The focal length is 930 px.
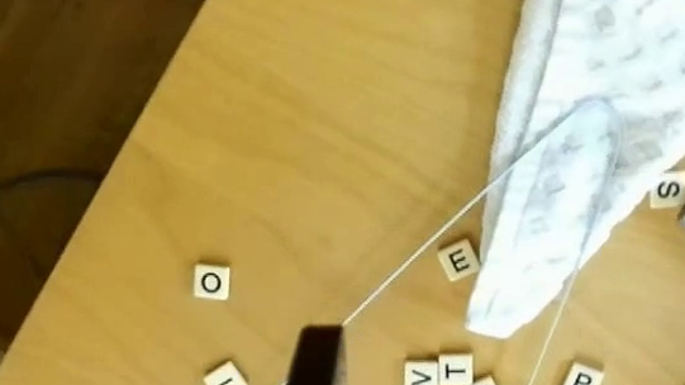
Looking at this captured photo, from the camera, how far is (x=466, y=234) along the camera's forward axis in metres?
0.496

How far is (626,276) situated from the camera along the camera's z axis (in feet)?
1.618

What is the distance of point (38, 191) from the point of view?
1304 mm

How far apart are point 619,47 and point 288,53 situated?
6.54 inches

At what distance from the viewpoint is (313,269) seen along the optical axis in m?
0.510

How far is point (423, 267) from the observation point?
50.4 centimetres

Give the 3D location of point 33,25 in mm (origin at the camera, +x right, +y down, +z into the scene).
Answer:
(-394, -213, 1250)

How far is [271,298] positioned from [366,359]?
6.3 cm

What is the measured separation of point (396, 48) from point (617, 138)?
0.396 feet

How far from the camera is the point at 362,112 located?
487mm

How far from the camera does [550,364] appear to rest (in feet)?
1.672

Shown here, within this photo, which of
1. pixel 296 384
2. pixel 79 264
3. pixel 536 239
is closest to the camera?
pixel 296 384

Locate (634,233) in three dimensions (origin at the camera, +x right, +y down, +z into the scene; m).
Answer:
(0.157, 0.022, 0.487)

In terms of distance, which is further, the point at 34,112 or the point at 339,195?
the point at 34,112

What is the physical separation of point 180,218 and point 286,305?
75mm

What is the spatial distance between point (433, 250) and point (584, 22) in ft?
0.472

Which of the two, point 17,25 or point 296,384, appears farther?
point 17,25

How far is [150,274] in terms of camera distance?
1.703 feet

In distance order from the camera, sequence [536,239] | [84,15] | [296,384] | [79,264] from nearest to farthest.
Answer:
1. [296,384]
2. [536,239]
3. [79,264]
4. [84,15]

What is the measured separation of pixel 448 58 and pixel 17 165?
37.68 inches

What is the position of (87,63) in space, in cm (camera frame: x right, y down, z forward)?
(-32.8, -16.6, 125.5)

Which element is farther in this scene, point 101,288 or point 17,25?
point 17,25

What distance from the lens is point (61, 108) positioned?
4.176ft
